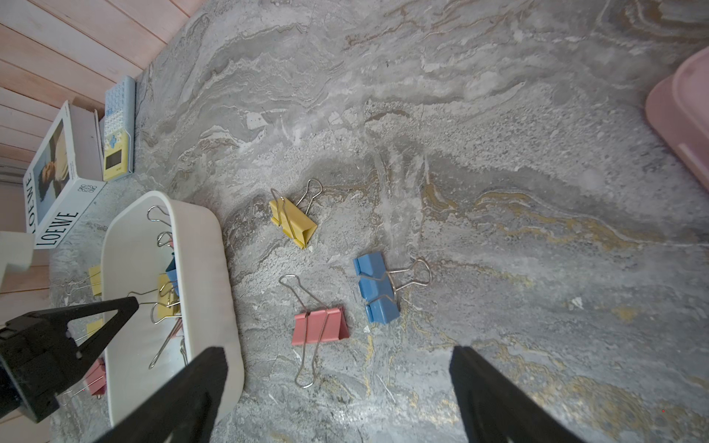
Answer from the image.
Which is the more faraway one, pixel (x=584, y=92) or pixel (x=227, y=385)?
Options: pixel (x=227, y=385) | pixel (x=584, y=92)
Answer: pixel (x=227, y=385)
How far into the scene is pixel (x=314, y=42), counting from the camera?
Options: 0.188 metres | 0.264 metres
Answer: 0.264 metres
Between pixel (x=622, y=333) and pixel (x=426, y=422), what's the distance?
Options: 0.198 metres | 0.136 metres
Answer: 0.136 metres
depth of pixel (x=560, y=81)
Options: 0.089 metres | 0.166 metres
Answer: 0.166 metres
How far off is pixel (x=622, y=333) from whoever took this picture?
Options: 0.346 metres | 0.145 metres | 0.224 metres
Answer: 0.145 metres
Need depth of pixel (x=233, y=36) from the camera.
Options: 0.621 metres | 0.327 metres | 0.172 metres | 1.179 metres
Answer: 0.327 metres
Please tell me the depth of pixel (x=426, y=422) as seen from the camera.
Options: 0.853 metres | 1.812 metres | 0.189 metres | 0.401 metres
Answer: 0.189 metres
